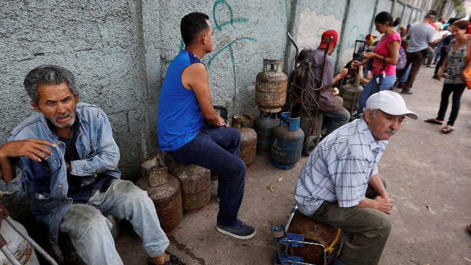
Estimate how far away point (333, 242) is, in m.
2.336
